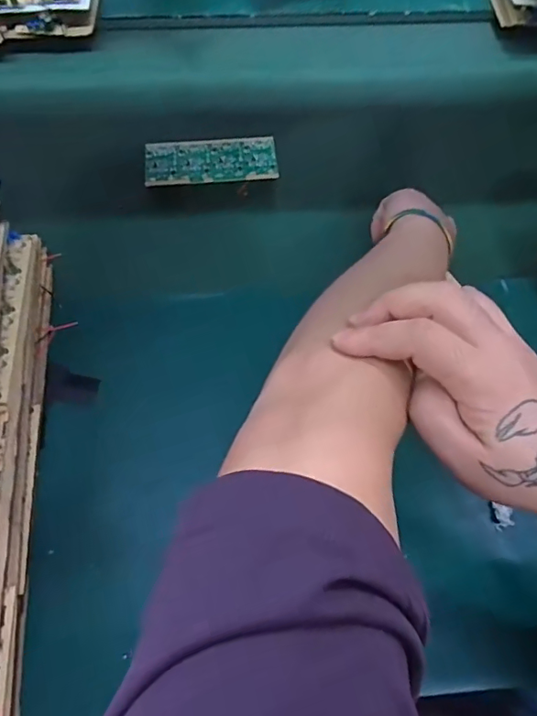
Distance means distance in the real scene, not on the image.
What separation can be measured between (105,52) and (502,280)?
54.0 centimetres

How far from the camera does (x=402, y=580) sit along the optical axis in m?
0.186

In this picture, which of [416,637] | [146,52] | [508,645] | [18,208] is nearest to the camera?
[416,637]

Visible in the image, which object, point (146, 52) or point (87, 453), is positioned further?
point (146, 52)

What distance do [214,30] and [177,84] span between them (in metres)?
0.082

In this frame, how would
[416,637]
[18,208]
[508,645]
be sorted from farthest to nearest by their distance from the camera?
[18,208], [508,645], [416,637]

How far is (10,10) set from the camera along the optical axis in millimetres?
600

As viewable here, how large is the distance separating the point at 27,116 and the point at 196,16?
246 mm

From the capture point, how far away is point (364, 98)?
618 millimetres

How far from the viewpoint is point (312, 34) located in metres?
0.628

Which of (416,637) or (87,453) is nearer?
(416,637)

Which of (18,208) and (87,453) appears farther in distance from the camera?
(18,208)

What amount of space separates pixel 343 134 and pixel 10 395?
49.2 centimetres

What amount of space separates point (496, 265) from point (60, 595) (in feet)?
1.616

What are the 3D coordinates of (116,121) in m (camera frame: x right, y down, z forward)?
(-0.187, -0.293, 0.630)

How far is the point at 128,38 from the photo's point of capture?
0.633 meters

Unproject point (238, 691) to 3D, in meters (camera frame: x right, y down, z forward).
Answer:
(-0.008, 0.095, 0.145)

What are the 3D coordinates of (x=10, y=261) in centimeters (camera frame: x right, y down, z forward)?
(-20.4, -7.6, 40.3)

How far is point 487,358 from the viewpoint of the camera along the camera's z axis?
0.239m

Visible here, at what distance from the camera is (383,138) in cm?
61.9

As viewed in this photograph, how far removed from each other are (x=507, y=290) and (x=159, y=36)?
1.702 feet

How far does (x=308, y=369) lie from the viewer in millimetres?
262

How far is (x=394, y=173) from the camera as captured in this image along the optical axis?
2.036 ft
